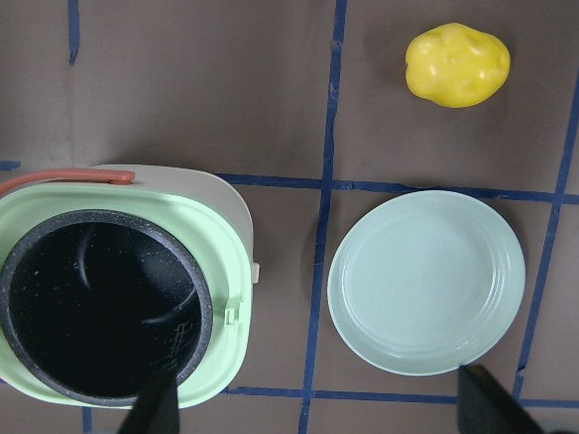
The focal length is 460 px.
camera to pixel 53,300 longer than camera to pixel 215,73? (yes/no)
no
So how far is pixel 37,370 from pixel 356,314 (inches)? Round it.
12
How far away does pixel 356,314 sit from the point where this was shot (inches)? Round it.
19
